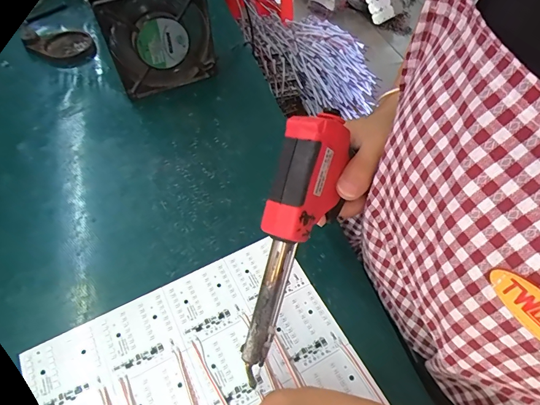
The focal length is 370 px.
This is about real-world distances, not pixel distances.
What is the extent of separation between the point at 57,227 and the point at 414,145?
12.92 inches

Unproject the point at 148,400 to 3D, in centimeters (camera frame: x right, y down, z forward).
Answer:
(-8.8, 14.4, 26.6)

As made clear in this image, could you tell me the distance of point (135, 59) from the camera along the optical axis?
16.53 inches

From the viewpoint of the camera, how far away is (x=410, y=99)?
22.3 centimetres

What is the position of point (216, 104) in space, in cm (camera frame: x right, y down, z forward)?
(-6.6, -12.2, 45.7)

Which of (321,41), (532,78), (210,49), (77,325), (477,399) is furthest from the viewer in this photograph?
(321,41)

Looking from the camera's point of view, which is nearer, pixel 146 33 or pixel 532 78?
pixel 532 78

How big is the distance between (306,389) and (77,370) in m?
0.18

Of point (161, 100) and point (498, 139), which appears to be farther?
point (161, 100)

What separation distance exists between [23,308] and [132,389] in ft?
0.40

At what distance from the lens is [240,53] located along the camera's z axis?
0.52m

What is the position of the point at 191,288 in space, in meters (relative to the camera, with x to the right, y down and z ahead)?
(-0.067, 0.074, 0.313)

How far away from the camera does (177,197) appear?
374 millimetres

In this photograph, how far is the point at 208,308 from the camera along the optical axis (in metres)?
0.30

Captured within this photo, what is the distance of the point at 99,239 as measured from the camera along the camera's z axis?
346 millimetres

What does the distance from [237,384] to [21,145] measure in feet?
1.16

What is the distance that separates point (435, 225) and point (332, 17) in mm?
1919

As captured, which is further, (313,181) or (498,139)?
(313,181)

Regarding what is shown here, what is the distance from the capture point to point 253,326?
24.4cm

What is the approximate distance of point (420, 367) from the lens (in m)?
0.29

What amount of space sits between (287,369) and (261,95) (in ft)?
1.10

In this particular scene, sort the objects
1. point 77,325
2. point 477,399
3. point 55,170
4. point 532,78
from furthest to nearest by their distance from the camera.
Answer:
1. point 55,170
2. point 77,325
3. point 477,399
4. point 532,78

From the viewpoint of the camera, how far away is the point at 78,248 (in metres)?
0.34
